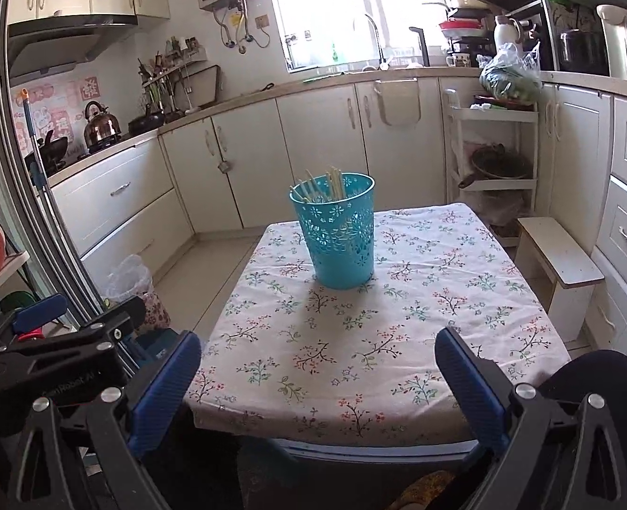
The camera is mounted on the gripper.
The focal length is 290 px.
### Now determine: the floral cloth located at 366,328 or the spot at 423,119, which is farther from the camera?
the spot at 423,119

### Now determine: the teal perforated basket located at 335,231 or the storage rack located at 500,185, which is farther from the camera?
the storage rack

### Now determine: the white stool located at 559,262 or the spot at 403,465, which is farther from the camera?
the white stool located at 559,262

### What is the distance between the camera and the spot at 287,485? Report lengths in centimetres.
49.9 centimetres

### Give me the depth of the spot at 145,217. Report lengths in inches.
53.0 inches

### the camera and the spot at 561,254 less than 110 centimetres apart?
yep

